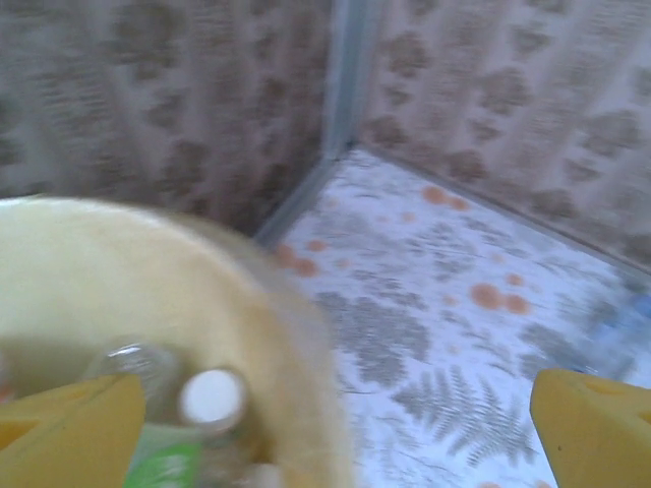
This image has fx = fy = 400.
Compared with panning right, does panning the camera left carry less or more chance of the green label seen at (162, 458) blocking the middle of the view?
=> more
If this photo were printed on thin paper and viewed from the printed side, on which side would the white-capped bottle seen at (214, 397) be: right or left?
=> left
